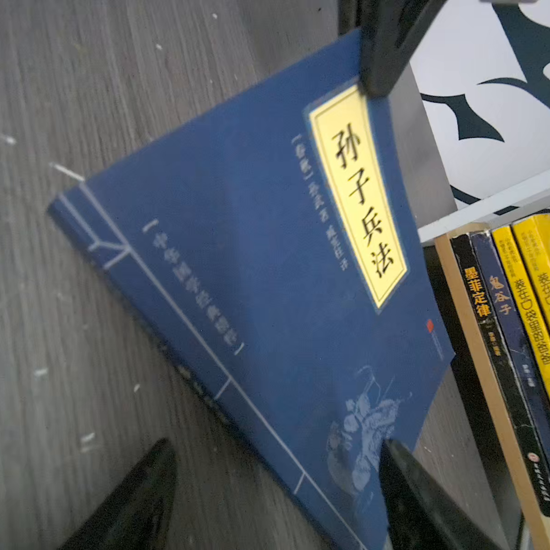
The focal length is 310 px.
Q: If a tool sweeps the yellow cartoon book at <513, 266> leftward in the camera image, does the yellow cartoon book at <513, 266> get closer to the yellow title label at <339, 119>?
(A) yes
(B) no
A: A
Q: If the yellow cartoon book at <513, 266> and the yellow title label at <339, 119> were lined up directly in front of the lens without changing how far each is from it, which would be at least partly hidden, the yellow title label at <339, 119> or the yellow cartoon book at <513, 266>?
(A) the yellow cartoon book
(B) the yellow title label
A: A
Q: Turn this picture through a full turn: is the yellow cartoon book at <513, 266> then on the left or right of it?
(A) left
(B) right
A: B
Q: If a vertical line swept across the image from left to right, which would it hit last: the yellow title label at <339, 119> or the outermost navy book at <504, 306>?
(A) the outermost navy book
(B) the yellow title label
A: A
Q: Suppose the yellow title label at <339, 119> and the yellow cartoon book at <513, 266> were aligned directly in front of the lens, one behind the other. Which would be hidden, the yellow cartoon book at <513, 266> or the yellow title label at <339, 119>?
(A) the yellow cartoon book
(B) the yellow title label
A: A
